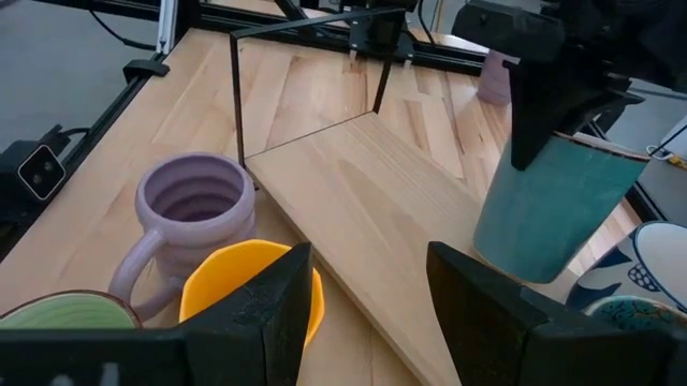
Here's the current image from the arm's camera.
[request] lateral offset of the teal mug near (552,202) from the end effector's fingertips. Measure in centimeters. Use signs: + is right.
[reply] 14.9
[request] what's the forward distance to the teal mug near (552,202) from the fingertips along the tool axis
Measure in centimeters.
[reply] 14.7
